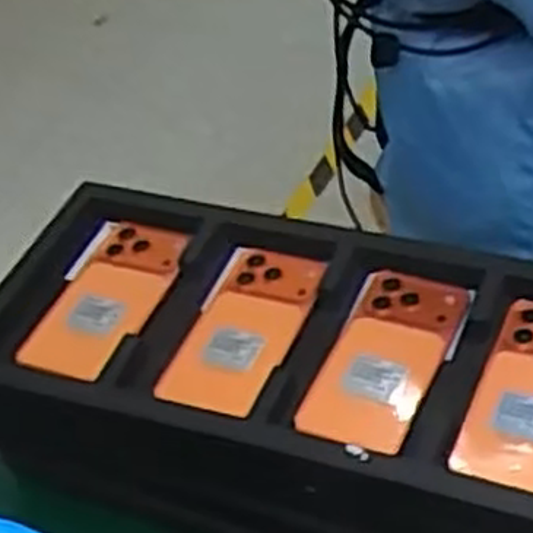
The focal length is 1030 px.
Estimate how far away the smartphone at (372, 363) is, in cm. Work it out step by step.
Edge pixels: (428, 279), (340, 444)
True size across the line of sight ≈ 13.2 cm
Size in pixels = √((428 − 340)² + (444 − 279)²) = 187 px
Depth = focal length × true size ÷ size in pixels = 1030 × 13.2 ÷ 187 = 72.7 cm
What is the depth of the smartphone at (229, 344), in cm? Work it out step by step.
Edge pixels: (290, 255), (196, 410)
True size across the line of sight ≈ 13.3 cm
Size in pixels = √((290 − 196)² + (410 − 255)²) = 181 px
Depth = focal length × true size ÷ size in pixels = 1030 × 13.3 ÷ 181 = 75.7 cm
